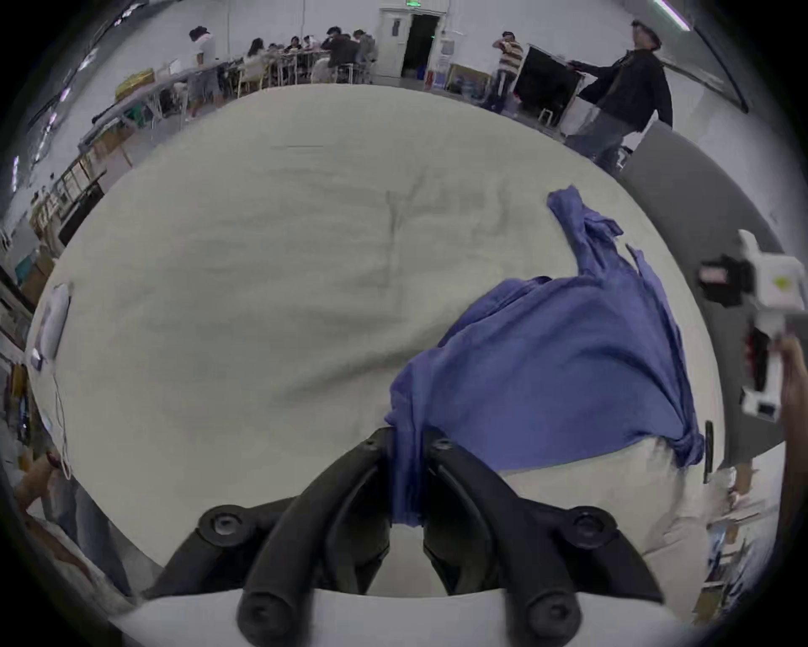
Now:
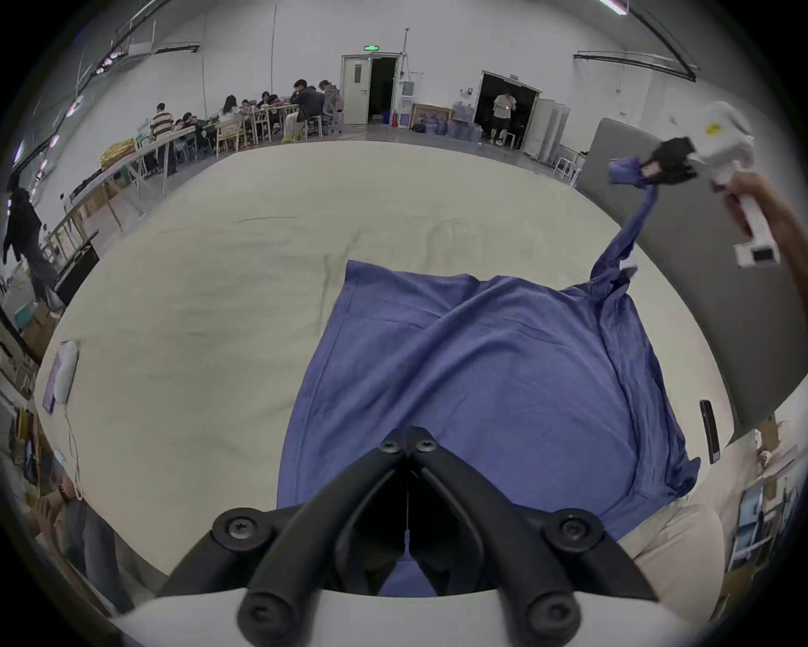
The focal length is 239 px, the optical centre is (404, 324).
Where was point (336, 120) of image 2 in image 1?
[368, 70]
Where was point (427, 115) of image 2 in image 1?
[464, 77]
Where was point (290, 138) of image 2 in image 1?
[318, 82]
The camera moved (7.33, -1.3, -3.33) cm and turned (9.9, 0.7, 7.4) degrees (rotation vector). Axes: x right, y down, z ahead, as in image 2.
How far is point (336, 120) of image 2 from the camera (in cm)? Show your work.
Same point in image 1: (368, 70)
Lens distortion: too large to triangulate
Estimated depth ≈ 359.7 cm
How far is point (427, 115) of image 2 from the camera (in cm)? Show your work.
Same point in image 1: (464, 77)
Lens distortion: too large to triangulate
Estimated depth ≈ 427.6 cm
